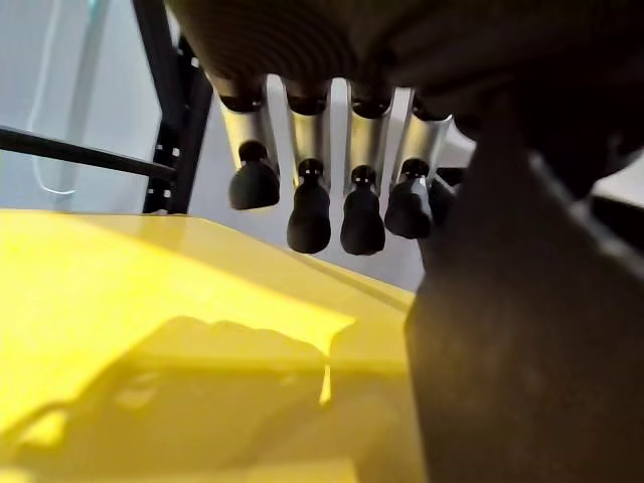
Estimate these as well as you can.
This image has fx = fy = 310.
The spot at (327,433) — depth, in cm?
~6.3 cm
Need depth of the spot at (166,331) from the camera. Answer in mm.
~82 mm
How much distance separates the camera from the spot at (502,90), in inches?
~3.4 in
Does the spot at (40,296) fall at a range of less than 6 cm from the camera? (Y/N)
N
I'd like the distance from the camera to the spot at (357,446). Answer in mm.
~60 mm
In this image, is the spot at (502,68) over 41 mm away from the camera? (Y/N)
Y
